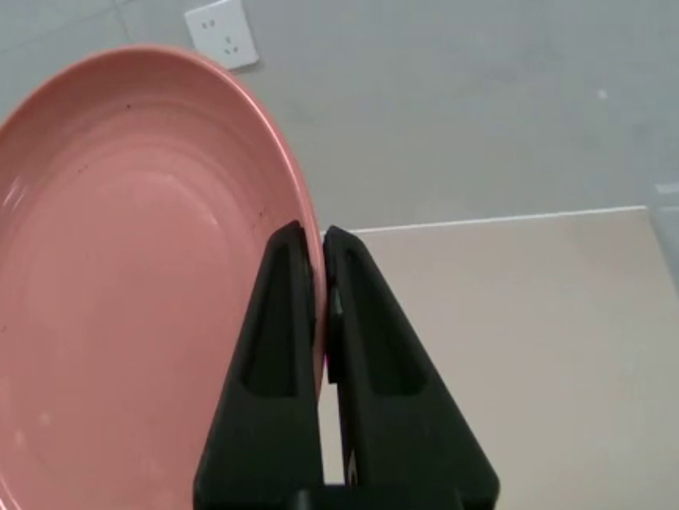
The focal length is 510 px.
Looking at this photo, what's the depth of the spot at (551,251)?
a. 113.4 centimetres
b. 211.4 centimetres
c. 60.8 centimetres
d. 394.2 centimetres
=> c
distance camera the plate seen at (94,320)
a. 4.3 centimetres
b. 15.6 centimetres
c. 8.2 centimetres
=> b
Please report the distance between the lens and the spot at (162,27).
a. 29.6 centimetres
b. 64.8 centimetres
c. 13.5 centimetres
=> b
What depth does the camera see the spot at (105,32) at?
a. 94.4 centimetres
b. 67.4 centimetres
c. 48.1 centimetres
=> b
Could you estimate how far the spot at (604,286) is from the camera?
a. 31.2 centimetres
b. 54.0 centimetres
c. 93.5 centimetres
=> b
What's the distance from my viewpoint to the spot at (375,68)?
a. 194.0 centimetres
b. 62.5 centimetres
c. 110.1 centimetres
=> b
What's the difference between how far the spot at (399,215) is and how far the spot at (297,253) is from the camera?
a. 45.0 centimetres
b. 63.1 centimetres
=> b
